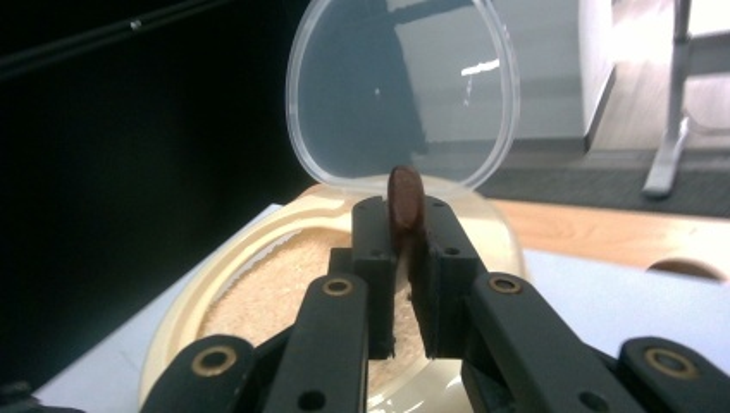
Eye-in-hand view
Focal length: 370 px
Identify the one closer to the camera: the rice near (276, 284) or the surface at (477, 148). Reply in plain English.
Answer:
The surface at (477, 148) is closest.
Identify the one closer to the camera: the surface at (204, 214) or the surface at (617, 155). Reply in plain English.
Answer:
The surface at (204, 214) is closest.
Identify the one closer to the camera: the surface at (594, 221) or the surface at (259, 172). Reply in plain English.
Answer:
The surface at (594, 221) is closest.
